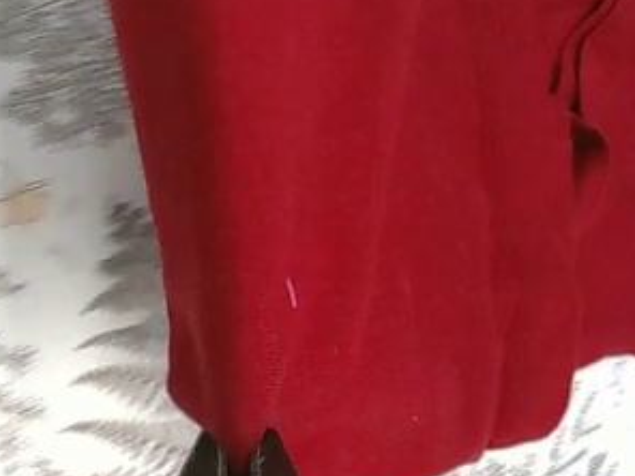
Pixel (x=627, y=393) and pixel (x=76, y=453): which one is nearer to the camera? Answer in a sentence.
In this photo, of pixel (x=627, y=393) and pixel (x=76, y=453), the one closer to the camera is pixel (x=76, y=453).
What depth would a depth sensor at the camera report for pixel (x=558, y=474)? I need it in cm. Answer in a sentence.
The camera depth at pixel (x=558, y=474) is 38.3 centimetres.
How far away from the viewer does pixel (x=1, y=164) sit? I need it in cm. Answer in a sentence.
The depth of pixel (x=1, y=164) is 26.8 centimetres.
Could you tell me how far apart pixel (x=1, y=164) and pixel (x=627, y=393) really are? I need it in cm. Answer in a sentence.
From pixel (x=1, y=164) to pixel (x=627, y=393) it is 29.2 centimetres.
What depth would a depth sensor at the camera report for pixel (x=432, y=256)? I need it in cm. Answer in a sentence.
The distance between the lens and pixel (x=432, y=256) is 30.6 centimetres.
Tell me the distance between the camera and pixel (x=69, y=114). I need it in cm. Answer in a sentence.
The camera sees pixel (x=69, y=114) at a depth of 27.6 centimetres.
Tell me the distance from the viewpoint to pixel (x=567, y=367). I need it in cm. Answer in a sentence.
Pixel (x=567, y=367) sits 34.7 centimetres from the camera.
